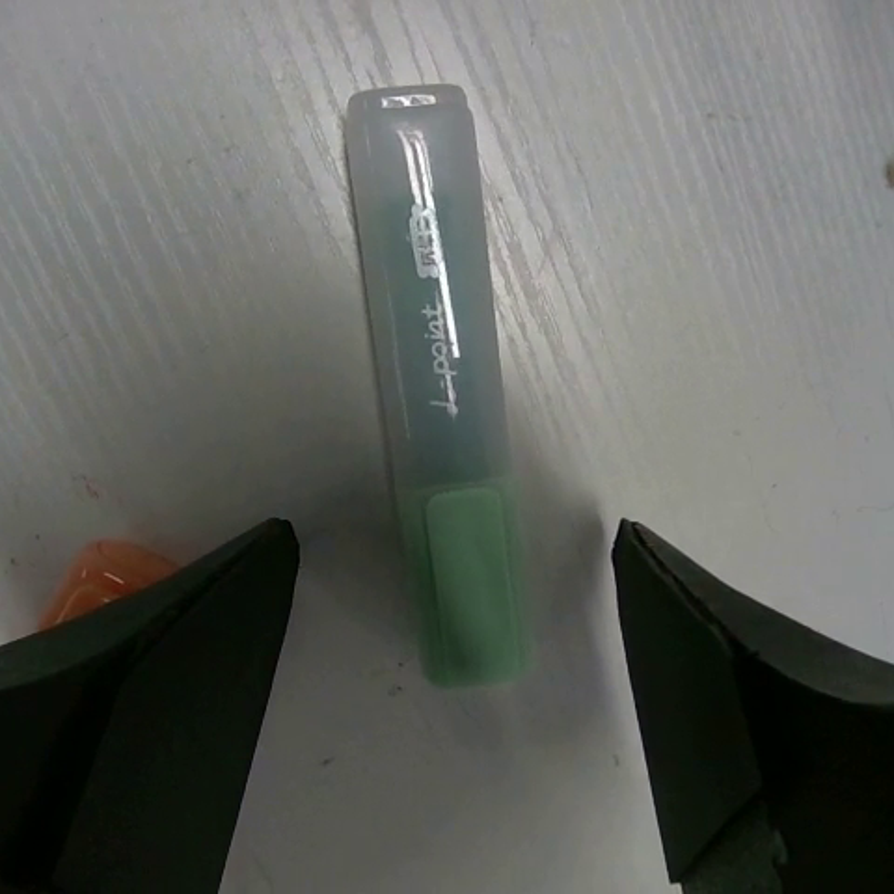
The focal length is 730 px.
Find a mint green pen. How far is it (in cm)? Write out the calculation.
Location: (412, 135)
Opposite edges: (404, 88), (473, 684)
Apparent span = sqrt((473 - 404)^2 + (684 - 88)^2) = 600 px
Actual span ≈ 11.5 cm
Depth = focal length * actual span / apparent span = 730 * 11.5 / 600 = 14.0 cm
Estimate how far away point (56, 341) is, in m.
0.136
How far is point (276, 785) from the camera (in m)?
0.161
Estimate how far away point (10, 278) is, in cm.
13.2
